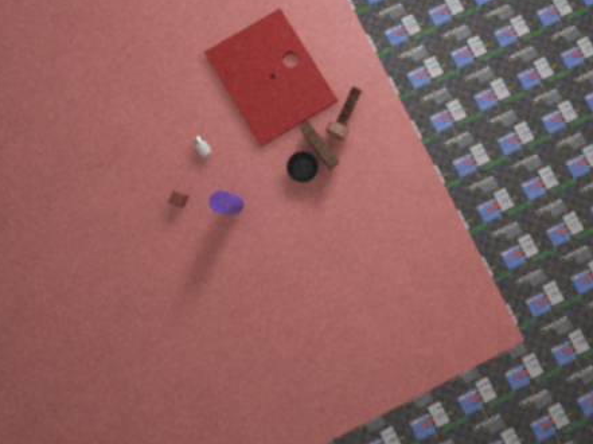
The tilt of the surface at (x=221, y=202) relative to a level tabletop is 1 degree.
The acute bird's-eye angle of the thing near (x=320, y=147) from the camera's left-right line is 53 degrees.
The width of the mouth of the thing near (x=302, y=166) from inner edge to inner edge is 50 millimeters.
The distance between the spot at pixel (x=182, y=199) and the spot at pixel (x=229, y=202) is 107 millimeters.
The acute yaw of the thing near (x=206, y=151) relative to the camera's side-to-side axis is 56 degrees.
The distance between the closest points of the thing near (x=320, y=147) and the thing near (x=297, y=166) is 7 millimeters.
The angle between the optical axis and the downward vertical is 6 degrees.
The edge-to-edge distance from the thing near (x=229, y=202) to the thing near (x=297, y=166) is 87 millimeters.
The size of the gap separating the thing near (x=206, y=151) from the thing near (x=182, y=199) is 69 millimeters.
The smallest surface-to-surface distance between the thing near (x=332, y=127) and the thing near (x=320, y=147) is 15 millimeters.
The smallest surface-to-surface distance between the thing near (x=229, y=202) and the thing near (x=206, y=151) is 76 millimeters.
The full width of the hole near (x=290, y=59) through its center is 28 millimeters.
